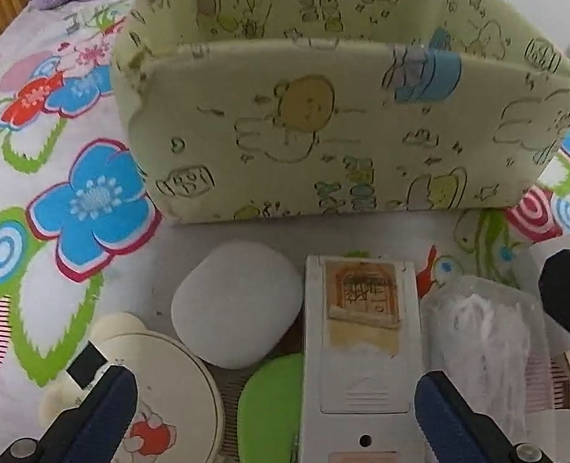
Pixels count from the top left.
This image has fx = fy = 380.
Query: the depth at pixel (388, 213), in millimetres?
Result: 194 mm
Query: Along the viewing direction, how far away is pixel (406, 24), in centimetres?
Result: 23.7 cm
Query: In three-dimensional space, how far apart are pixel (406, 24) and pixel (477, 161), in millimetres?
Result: 146 mm
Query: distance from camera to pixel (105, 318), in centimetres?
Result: 15.1 cm
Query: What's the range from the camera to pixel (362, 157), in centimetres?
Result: 14.8 cm
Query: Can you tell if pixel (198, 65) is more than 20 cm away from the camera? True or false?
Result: false
